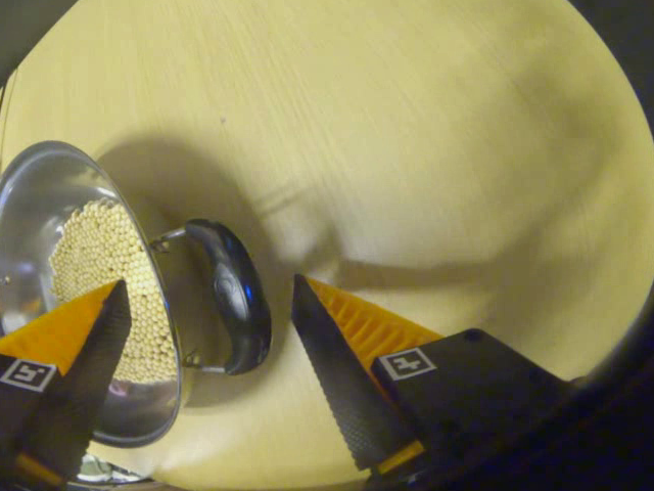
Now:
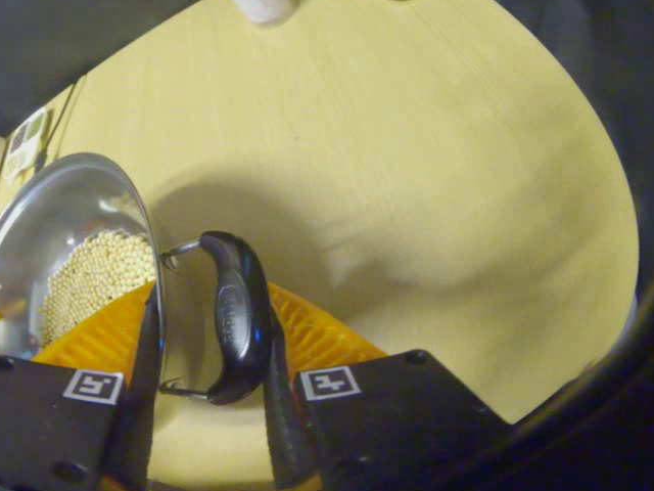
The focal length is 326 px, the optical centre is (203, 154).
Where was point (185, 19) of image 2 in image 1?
out of view
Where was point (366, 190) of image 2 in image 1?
[319, 186]
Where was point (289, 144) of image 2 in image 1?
[216, 130]
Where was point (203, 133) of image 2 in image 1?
[123, 124]
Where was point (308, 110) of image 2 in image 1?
[234, 82]
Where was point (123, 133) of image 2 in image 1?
[50, 132]
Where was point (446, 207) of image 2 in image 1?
[430, 204]
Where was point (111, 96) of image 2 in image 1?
[38, 90]
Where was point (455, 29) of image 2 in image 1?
out of view
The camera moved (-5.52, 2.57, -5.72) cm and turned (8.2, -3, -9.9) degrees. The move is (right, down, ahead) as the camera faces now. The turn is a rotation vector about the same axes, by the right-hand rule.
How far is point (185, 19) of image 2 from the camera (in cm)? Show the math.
In image 1: out of view, so can't triangulate
Depth ≈ 50.5 cm
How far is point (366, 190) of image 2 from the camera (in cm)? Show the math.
In image 1: (319, 186)
Lens distortion: too large to triangulate
Depth ≈ 22.4 cm
